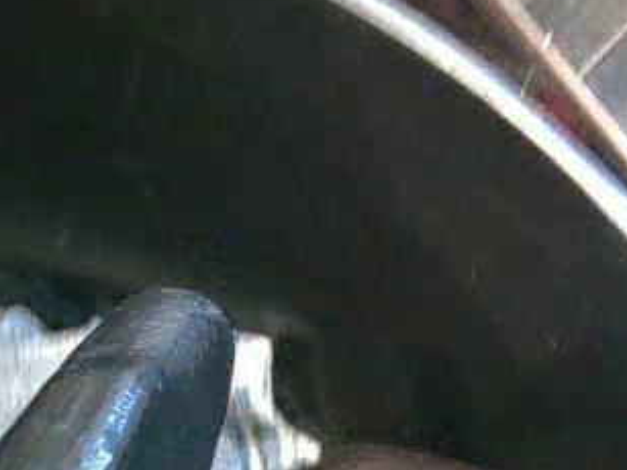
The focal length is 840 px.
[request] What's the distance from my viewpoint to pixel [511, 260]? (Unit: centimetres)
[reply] 23 cm from the camera.
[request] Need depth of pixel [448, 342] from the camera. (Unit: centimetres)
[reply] Roughly 26 cm from the viewpoint.
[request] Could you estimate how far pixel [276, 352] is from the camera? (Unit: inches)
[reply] I'd estimate 12 in.
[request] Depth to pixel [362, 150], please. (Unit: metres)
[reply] 0.23 m.
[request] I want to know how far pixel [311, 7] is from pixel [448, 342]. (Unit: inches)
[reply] About 4 in apart.
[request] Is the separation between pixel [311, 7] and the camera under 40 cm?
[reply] Yep
